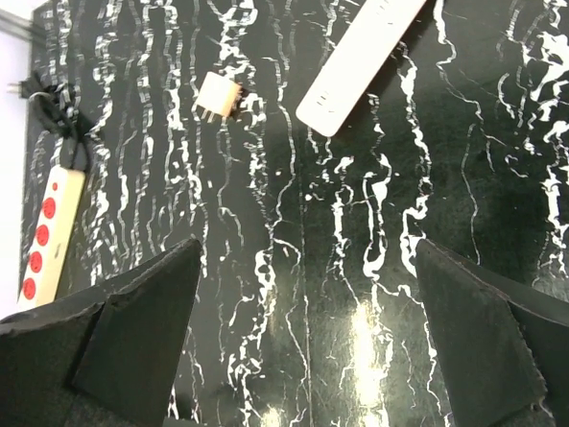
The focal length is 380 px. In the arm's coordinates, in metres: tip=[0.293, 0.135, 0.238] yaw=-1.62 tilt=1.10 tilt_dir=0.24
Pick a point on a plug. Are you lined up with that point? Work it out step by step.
Plug: at (219, 96)
Spot straight below the gripper: (429, 254)
Error right in the picture: about -0.226 m
Error up in the picture: about 0.190 m
Picture right, in the arm's axes = (cos(yaw), sin(yaw)) = (cos(-1.62), sin(-1.62)) = (-0.049, -0.999)
Picture up, in the arm's axes = (-sin(yaw), cos(yaw)) = (0.999, -0.049)
Move = error right * picture right + error up * picture up = -0.226 * (-0.049, -0.999) + 0.190 * (0.999, -0.049) = (0.201, 0.216) m
Target = tip + move = (0.293, 0.135) + (0.201, 0.216) = (0.494, 0.351) m
Distance to move = sqrt(0.201^2 + 0.216^2) = 0.295 m
Lined up (within 0.02 m)? 0.295 >= 0.02, so no
